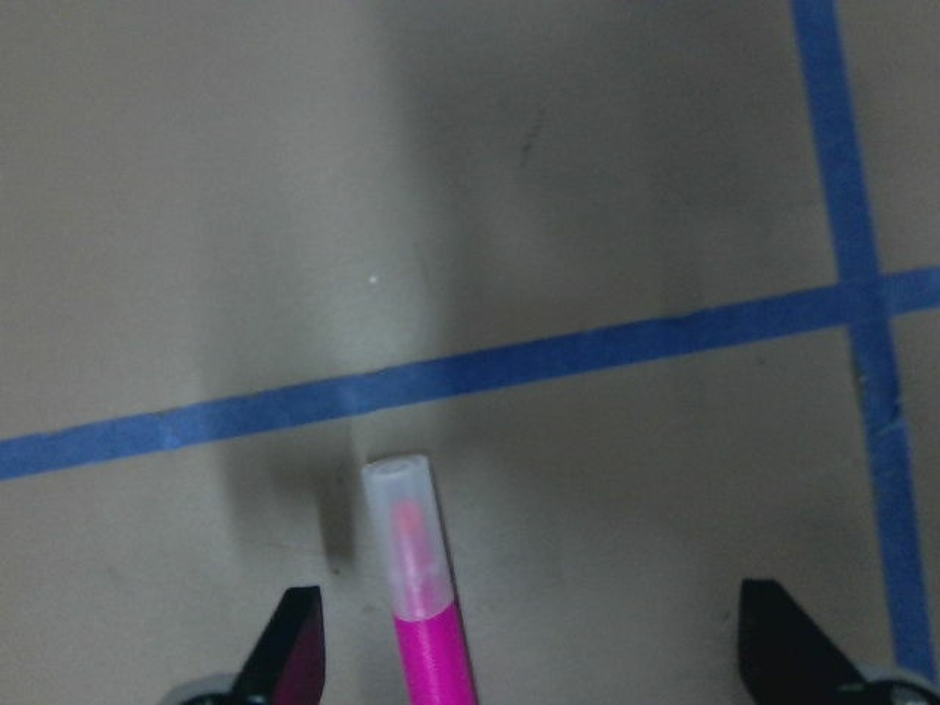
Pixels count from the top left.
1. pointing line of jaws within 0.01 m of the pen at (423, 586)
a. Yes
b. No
b
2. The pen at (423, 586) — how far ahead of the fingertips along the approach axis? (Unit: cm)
0.5 cm
